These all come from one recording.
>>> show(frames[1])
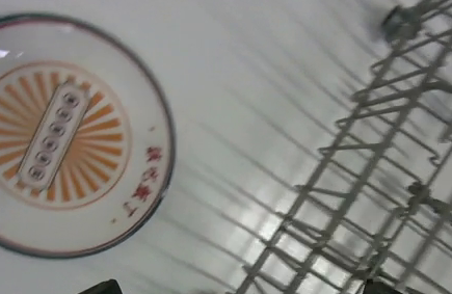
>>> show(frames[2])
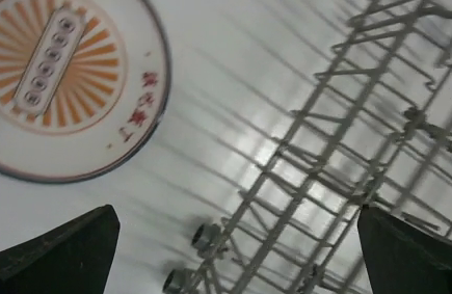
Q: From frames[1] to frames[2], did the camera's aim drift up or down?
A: Down
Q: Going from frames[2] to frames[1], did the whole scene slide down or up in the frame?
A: Down
